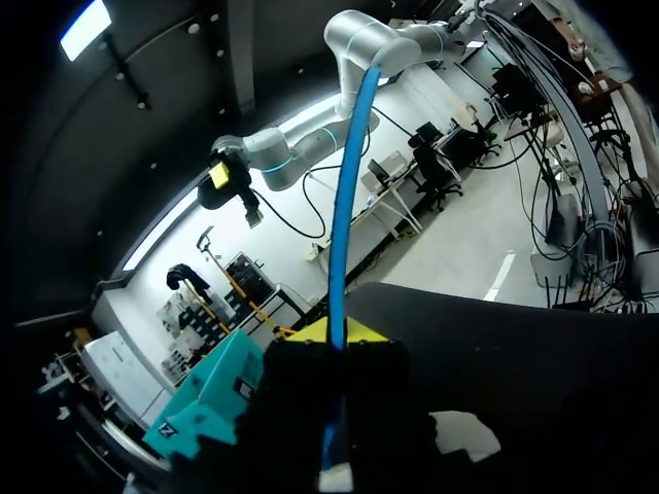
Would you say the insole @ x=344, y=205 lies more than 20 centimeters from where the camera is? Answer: no
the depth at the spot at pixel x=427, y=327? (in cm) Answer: 29.8 centimeters
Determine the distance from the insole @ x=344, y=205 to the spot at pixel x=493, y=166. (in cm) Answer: 359.0 centimeters
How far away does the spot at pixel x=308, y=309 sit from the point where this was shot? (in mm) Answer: 3095 millimeters
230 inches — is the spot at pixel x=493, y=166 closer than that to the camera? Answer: yes
